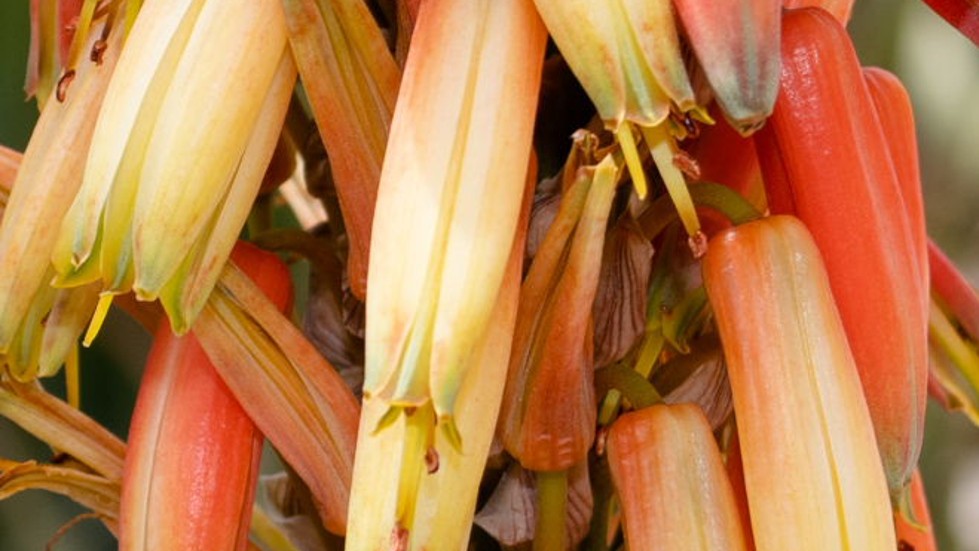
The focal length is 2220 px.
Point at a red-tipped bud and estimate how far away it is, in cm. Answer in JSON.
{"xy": [853, 222], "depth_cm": 13.9}
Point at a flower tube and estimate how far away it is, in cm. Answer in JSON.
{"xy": [808, 475], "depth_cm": 13.3}
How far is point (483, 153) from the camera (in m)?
0.126
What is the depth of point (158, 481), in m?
0.141
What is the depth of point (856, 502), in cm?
13.3
